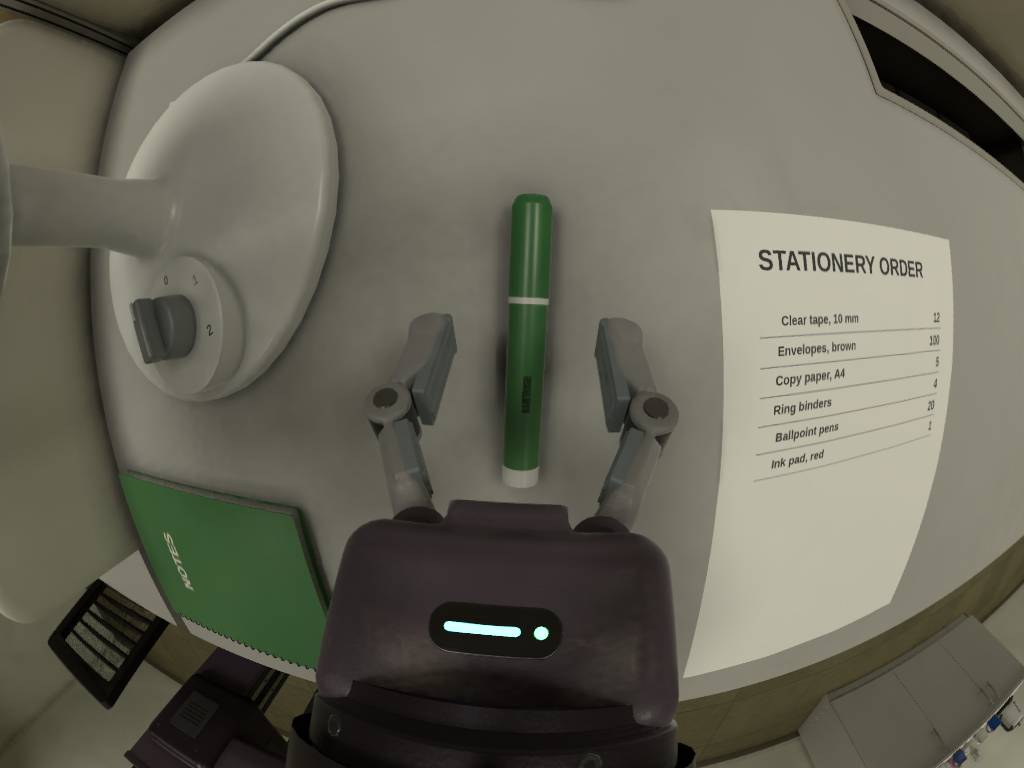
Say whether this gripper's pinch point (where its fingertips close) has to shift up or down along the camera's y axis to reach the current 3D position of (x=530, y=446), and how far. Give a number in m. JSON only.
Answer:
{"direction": "down", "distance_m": 0.037}

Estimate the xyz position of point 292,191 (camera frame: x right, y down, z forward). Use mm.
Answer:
(-100, -88, 143)

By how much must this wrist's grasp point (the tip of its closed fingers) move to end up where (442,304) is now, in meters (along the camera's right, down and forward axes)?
(-0.034, -0.024, 0.048)

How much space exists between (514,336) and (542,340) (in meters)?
0.011

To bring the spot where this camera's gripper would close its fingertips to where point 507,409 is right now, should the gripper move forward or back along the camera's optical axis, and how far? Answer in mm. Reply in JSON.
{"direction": "forward", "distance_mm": 41}

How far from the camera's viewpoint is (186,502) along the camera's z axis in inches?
7.60

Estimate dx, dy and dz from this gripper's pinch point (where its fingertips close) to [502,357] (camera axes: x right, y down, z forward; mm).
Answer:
(-8, -1, 50)

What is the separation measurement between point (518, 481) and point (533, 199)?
11.6 centimetres

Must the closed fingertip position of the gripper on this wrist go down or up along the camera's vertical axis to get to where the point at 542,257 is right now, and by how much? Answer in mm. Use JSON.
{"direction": "up", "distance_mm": 38}

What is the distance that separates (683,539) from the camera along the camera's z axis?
0.181m

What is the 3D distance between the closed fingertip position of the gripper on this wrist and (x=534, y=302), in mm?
36

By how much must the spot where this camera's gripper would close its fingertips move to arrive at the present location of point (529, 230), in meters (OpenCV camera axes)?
(0.003, -0.048, 0.022)

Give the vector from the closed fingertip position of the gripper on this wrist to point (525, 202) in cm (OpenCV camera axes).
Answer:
(0.1, -6.0, 2.1)

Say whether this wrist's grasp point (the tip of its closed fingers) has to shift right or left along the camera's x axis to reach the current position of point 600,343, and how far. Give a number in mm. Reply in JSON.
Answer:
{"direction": "right", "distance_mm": 23}

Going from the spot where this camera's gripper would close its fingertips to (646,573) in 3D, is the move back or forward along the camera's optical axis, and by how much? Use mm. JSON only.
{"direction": "back", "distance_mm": 67}

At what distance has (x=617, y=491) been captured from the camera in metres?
0.079

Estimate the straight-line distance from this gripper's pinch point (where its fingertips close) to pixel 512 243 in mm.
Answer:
53

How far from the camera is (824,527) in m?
0.174

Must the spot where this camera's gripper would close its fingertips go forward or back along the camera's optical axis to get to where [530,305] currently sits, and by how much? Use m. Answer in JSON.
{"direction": "forward", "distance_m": 0.029}

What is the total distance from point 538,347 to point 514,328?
12 millimetres
